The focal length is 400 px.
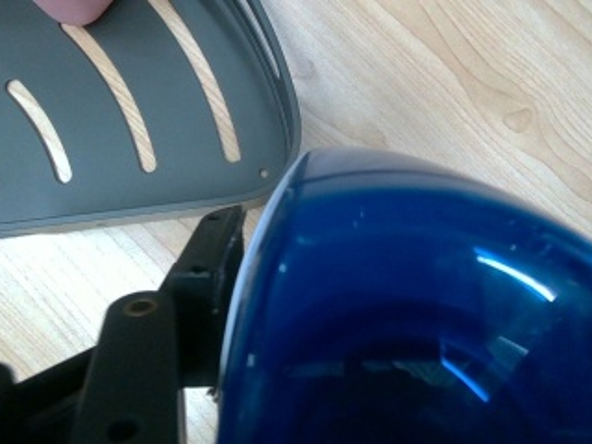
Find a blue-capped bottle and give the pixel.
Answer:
(444, 313)

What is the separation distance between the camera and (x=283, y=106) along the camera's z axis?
18.9 centimetres

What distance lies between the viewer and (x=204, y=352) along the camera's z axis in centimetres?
7.8

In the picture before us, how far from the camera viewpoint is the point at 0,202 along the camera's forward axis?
0.184 m

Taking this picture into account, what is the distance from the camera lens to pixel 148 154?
0.624 feet

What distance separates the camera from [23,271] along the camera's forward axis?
18.5 centimetres

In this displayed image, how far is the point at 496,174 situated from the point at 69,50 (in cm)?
21.7

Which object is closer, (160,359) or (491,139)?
(160,359)

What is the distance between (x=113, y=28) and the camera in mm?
191

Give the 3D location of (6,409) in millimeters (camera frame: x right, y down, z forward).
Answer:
(-41, 26, 55)

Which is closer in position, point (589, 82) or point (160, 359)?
point (160, 359)

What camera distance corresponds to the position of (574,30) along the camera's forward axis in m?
0.207

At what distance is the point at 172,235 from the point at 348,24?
0.444 ft

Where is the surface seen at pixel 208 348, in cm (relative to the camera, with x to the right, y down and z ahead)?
(-1.7, 2.5, 7.8)

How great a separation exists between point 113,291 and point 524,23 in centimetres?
24.2

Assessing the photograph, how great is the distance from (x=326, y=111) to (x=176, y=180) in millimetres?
80

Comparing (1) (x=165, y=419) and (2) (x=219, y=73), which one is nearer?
(1) (x=165, y=419)

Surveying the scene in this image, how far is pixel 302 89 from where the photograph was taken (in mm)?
197
